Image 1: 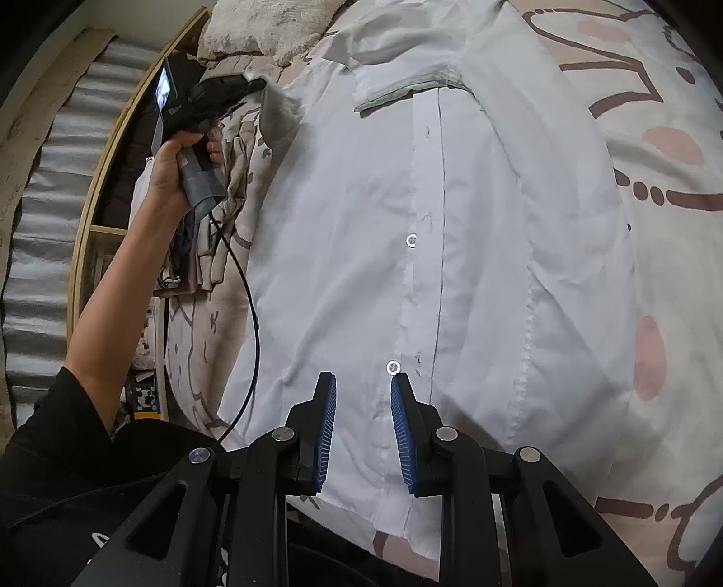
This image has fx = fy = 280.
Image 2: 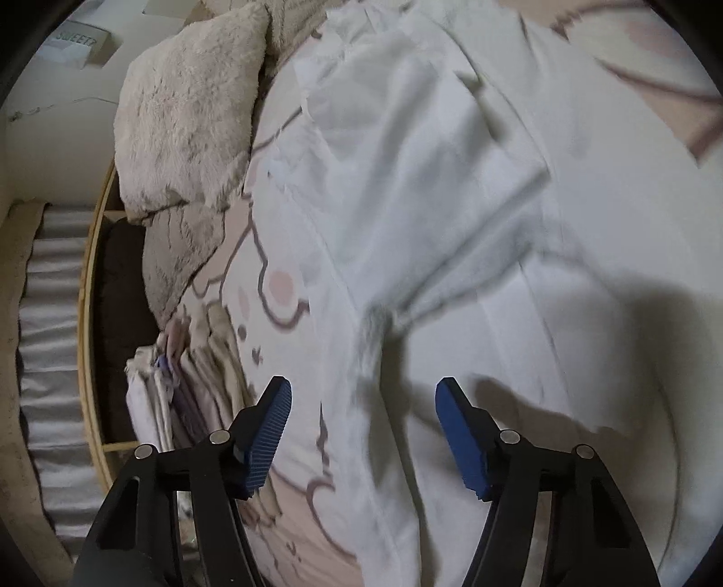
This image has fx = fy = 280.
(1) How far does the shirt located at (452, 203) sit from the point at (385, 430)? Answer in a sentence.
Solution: From the point at (385, 430) to the shirt located at (452, 203) it is 14.3 centimeters.
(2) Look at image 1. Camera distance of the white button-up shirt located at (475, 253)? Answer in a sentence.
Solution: Looking through the camera, the white button-up shirt located at (475, 253) is about 16.9 centimeters away.
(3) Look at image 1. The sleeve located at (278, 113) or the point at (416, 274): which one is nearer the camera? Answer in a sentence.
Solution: Of the sleeve located at (278, 113) and the point at (416, 274), the camera is closer to the point at (416, 274).
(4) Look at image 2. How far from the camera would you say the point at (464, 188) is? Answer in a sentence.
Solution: The picture puts the point at (464, 188) at a depth of 12.4 centimeters.
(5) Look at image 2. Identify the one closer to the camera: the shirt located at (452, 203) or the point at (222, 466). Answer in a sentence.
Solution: Of the point at (222, 466) and the shirt located at (452, 203), the one nearer the lens is the point at (222, 466).
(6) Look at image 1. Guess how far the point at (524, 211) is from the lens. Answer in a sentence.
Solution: Seen from the camera, the point at (524, 211) lies at a depth of 14.7 centimeters.
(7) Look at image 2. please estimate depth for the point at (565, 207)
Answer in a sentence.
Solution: By my estimate, the point at (565, 207) is 9.4 centimeters from the camera.
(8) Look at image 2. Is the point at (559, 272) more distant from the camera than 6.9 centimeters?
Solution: yes
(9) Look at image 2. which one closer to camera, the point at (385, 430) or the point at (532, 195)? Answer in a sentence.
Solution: Comparing the point at (385, 430) with the point at (532, 195), the nearer to the camera is the point at (532, 195).
